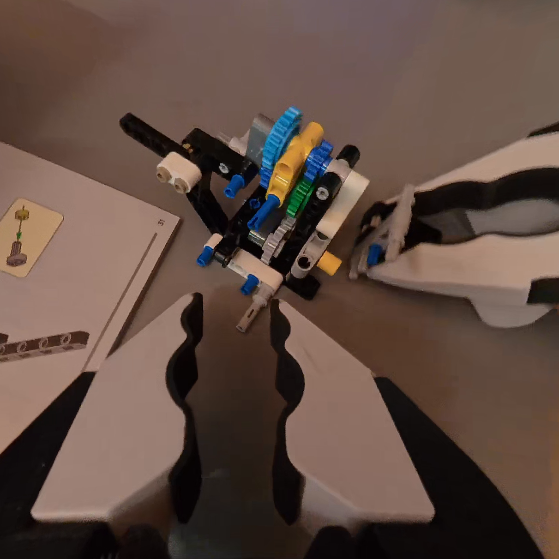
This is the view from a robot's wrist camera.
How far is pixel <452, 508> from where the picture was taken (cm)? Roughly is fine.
It's 6 centimeters away.
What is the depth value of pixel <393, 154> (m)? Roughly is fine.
Around 0.24 meters.
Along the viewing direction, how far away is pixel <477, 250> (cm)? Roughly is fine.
16 centimeters or so.
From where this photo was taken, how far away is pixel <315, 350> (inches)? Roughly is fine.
Depth: 4 inches.
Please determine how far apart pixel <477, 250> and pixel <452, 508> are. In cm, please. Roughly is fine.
approx 12 centimeters
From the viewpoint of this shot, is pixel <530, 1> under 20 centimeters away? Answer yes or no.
no
